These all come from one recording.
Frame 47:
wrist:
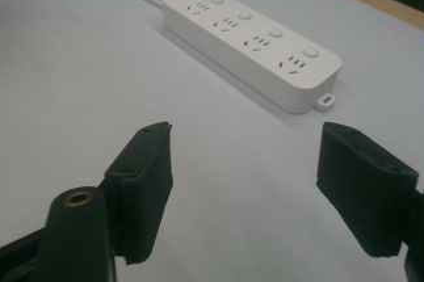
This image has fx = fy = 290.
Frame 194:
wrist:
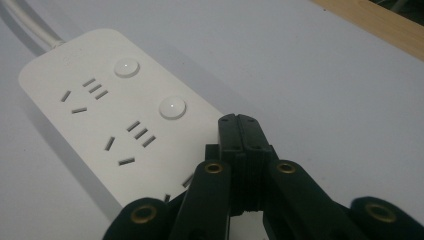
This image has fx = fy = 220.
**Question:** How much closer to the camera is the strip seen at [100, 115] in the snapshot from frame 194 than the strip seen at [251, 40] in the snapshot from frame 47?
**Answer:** 15.4 cm

